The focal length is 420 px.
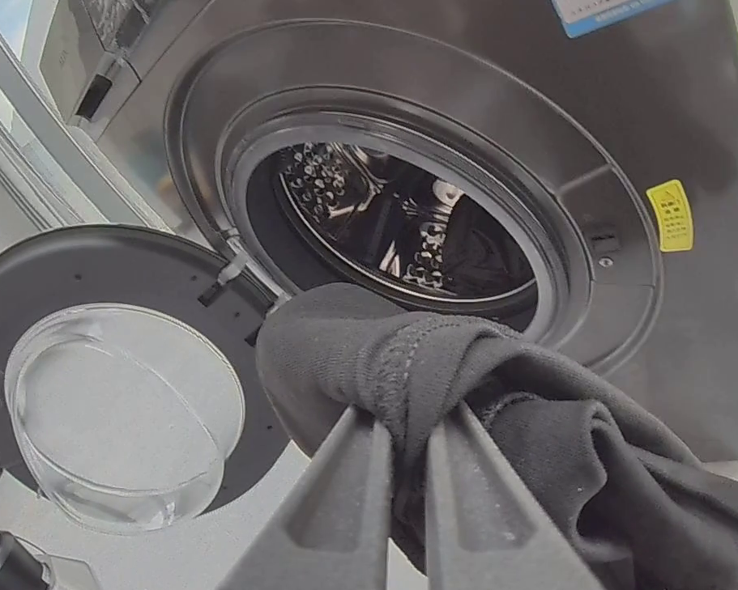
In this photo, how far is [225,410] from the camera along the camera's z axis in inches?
20.25

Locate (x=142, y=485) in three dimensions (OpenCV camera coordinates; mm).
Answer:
(-280, 253, 501)

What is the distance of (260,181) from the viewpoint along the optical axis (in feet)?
1.327

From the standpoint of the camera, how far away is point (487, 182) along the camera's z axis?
246 millimetres

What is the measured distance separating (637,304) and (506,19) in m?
0.226

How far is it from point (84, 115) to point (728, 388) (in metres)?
0.714

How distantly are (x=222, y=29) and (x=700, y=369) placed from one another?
45.4 cm

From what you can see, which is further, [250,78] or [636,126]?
[250,78]

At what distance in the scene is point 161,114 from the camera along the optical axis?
329 millimetres

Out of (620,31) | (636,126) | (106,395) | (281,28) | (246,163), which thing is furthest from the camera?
(106,395)

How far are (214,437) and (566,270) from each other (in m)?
0.404

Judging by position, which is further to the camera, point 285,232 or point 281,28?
point 285,232

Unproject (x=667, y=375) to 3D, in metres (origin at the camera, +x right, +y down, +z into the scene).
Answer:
(0.258, 0.086, 0.332)

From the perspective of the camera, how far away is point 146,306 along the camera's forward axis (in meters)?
0.461

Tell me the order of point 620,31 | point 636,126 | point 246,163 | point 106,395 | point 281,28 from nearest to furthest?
point 620,31
point 636,126
point 281,28
point 246,163
point 106,395

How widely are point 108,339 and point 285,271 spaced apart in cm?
21.3

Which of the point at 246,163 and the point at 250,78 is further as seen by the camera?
the point at 246,163

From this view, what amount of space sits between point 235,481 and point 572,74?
615mm

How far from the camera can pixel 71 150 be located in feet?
7.234

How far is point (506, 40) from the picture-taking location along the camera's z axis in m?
0.161

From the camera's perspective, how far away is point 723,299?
236mm

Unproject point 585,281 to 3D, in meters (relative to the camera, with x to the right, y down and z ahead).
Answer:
(0.154, -0.004, 0.285)

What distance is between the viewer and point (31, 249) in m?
0.395
